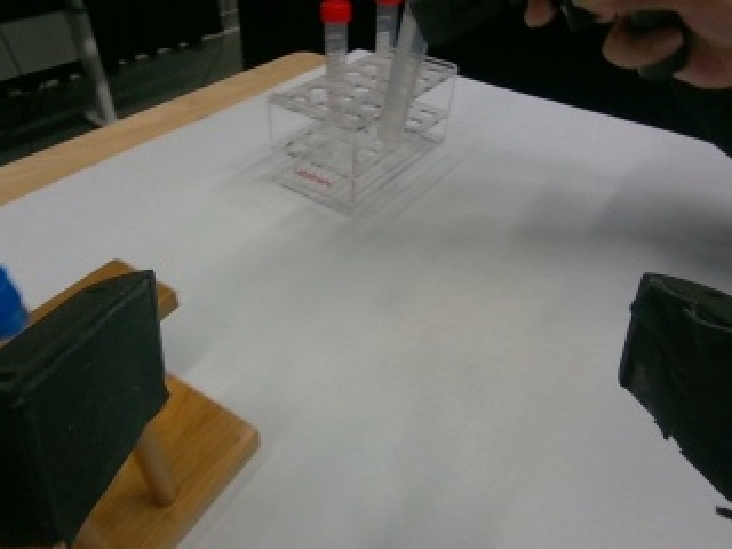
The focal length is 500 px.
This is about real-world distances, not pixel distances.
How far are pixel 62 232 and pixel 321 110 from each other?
20.4cm

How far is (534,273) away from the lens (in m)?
0.343

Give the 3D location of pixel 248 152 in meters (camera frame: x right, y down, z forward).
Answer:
(-0.107, -0.111, 0.445)

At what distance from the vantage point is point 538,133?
1.657ft

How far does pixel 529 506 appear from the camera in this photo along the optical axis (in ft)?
0.728

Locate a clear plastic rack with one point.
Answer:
(364,126)

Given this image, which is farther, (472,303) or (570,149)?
(570,149)

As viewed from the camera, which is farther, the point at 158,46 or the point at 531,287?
the point at 158,46

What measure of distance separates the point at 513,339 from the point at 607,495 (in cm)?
9.5

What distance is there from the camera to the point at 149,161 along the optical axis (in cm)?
42.3

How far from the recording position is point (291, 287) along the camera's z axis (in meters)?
0.318

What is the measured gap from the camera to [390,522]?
0.696 feet

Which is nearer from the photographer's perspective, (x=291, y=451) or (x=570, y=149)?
(x=291, y=451)

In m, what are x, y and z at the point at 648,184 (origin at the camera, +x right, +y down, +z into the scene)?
(0.245, -0.079, 0.441)

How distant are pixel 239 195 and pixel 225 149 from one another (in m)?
0.080

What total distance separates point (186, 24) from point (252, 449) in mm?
2605

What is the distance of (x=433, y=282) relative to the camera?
329mm

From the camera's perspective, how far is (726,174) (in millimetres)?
461
